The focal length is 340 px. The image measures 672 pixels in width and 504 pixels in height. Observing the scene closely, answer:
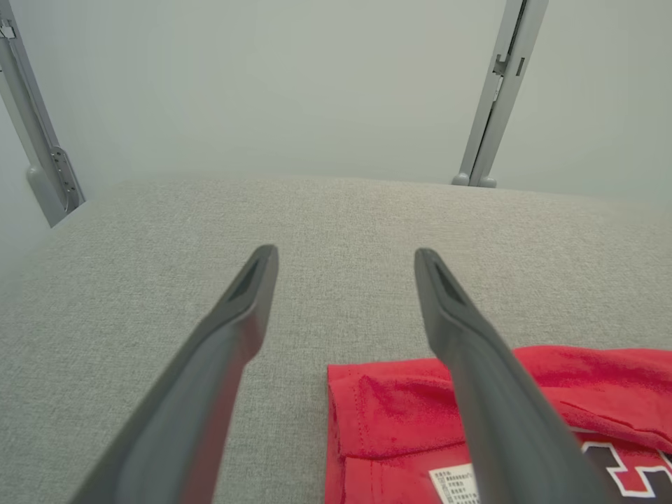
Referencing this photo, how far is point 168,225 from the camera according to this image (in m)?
0.354

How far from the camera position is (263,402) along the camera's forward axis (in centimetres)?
21.2

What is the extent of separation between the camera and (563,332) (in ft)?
0.862

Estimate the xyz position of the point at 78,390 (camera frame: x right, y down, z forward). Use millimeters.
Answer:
(-162, 88, 212)

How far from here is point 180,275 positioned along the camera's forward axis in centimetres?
29.2

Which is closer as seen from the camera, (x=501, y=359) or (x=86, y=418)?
(x=501, y=359)

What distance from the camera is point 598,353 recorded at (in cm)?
21.8

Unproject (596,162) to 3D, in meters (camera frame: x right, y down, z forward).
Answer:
(0.620, -0.212, 0.786)

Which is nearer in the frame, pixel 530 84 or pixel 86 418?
pixel 86 418

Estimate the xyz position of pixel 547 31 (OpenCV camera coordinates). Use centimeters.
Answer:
(41.3, -42.9, 63.1)

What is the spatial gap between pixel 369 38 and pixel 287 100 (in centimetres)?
21.0

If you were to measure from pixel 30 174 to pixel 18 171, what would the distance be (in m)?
0.023

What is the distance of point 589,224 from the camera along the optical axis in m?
0.399

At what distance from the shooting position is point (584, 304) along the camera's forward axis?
11.26 inches

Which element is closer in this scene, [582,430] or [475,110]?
[582,430]

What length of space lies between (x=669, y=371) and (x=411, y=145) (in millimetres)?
666

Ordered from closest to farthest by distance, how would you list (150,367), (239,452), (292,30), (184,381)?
1. (184,381)
2. (239,452)
3. (150,367)
4. (292,30)

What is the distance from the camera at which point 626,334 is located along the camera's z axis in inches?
10.37

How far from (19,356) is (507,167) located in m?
0.900

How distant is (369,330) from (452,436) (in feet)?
0.292

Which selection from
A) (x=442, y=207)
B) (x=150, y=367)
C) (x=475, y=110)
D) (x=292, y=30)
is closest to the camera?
(x=150, y=367)

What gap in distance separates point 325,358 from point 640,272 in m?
0.322

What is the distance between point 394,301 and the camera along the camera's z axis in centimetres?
27.8
